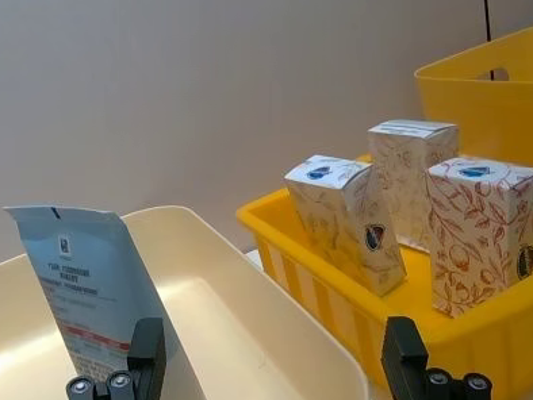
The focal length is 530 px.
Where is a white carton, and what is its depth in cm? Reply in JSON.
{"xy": [341, 206], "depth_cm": 35.2}
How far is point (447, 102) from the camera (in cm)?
48.1
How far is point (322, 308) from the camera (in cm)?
35.1
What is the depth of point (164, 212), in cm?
46.5
